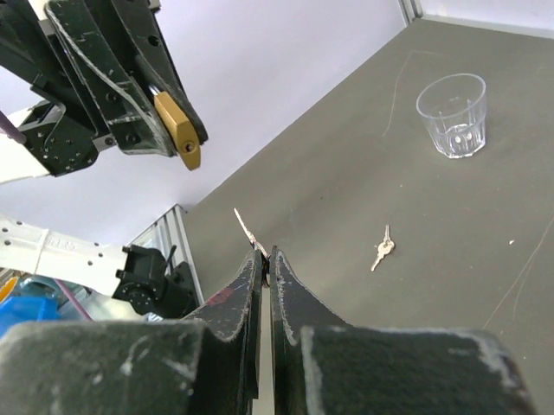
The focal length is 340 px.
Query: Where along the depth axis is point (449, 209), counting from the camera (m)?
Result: 0.449 m
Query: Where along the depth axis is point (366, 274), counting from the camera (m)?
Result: 0.462 m
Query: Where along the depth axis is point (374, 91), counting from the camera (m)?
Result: 0.686 m
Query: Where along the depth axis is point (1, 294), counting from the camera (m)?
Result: 0.848 m
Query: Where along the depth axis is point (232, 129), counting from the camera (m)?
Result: 0.793 m
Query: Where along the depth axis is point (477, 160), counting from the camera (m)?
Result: 0.468 m
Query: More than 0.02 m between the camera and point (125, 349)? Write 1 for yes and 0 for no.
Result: 1
